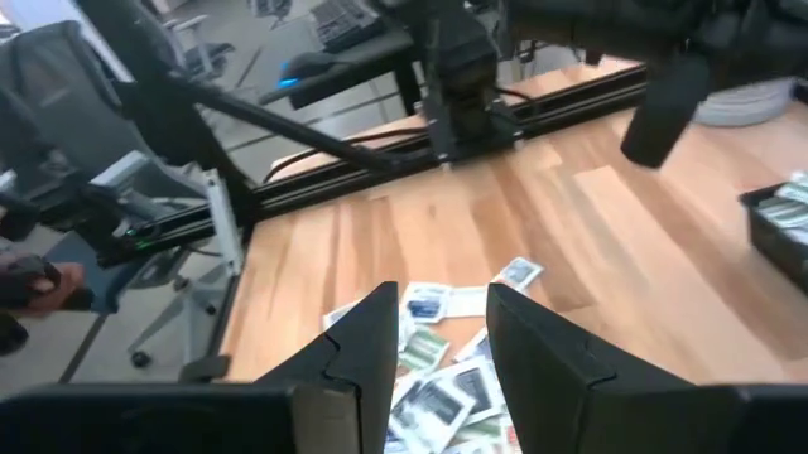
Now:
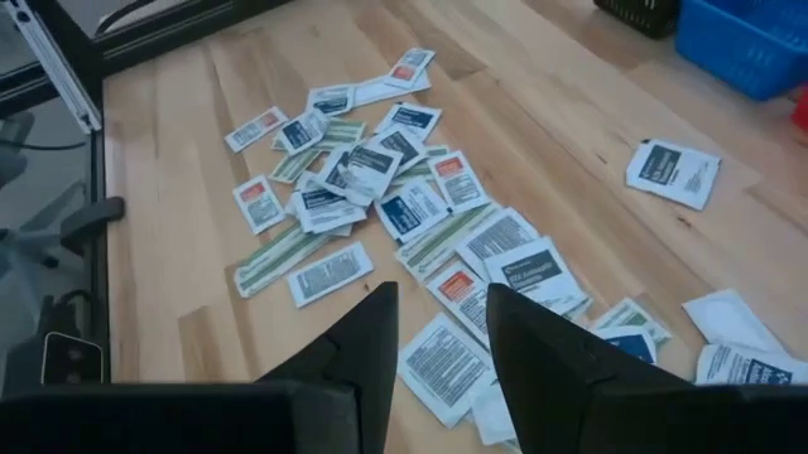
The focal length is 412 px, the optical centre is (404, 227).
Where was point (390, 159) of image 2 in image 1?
[460, 406]
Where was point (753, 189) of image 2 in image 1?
out of view
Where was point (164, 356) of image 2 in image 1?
out of view
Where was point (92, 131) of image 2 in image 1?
[232, 275]
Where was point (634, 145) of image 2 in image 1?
out of view
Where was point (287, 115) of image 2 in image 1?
hidden
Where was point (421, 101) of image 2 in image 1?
hidden
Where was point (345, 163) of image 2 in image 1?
[413, 396]
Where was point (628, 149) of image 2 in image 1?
out of view
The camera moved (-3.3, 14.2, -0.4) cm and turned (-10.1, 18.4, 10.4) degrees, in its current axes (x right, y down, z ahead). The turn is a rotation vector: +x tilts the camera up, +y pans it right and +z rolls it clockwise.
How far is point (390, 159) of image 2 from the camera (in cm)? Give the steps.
In image 1: (460, 406)
Lens distortion: small
With the camera's turn undone = (460, 406) rotated by (10.1, -18.4, -10.4) degrees = (351, 324)
Shift in y = 324 - 159 = 165 px
Pixels from centre = 324 - 227 = 97 px
Depth = (focal length * move down - pixels from centre * move ahead) / shift = (412 * 14.2 - 97 * (-0.4)) / 165 = (5850.4 - (-38.8)) / 165 = 5889.2 / 165 = 35.7 cm
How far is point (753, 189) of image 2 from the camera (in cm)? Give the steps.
In image 1: out of view, so can't triangulate
Depth ~ 29.3 cm
